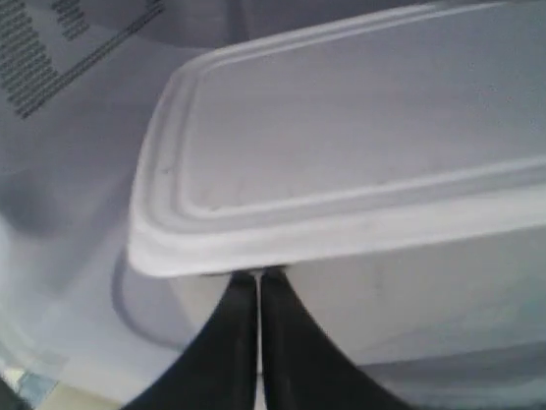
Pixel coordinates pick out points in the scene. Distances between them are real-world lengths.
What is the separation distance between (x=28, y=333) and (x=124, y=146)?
0.358 ft

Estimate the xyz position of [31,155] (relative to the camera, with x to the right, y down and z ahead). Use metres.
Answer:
(-0.109, -0.022, 0.217)

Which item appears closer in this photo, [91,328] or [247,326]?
[247,326]

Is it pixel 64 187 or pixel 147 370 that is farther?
pixel 64 187

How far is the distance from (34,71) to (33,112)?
19mm

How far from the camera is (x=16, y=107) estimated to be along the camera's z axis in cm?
20.7

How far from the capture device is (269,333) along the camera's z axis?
0.303 ft

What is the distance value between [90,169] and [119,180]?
0.019 meters

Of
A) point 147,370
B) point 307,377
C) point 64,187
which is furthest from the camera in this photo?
point 64,187

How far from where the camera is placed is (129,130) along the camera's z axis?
0.279 meters

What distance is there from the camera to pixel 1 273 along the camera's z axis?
205 millimetres

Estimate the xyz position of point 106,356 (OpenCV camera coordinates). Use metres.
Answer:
(-0.071, 0.065, 0.211)

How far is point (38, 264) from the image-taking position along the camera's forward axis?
8.77 inches

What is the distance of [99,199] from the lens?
25.4 centimetres

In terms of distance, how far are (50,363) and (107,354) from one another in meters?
0.040

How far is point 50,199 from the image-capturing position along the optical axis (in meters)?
0.228

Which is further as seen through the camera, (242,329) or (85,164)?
(85,164)

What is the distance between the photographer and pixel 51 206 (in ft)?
0.750

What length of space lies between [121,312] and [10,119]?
9.7 centimetres

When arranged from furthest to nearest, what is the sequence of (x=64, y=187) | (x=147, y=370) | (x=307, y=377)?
(x=64, y=187), (x=147, y=370), (x=307, y=377)

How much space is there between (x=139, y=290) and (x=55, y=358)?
4.9cm

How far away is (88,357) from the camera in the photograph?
0.216m

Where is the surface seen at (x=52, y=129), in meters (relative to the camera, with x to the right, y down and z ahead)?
(-0.105, -0.036, 0.227)
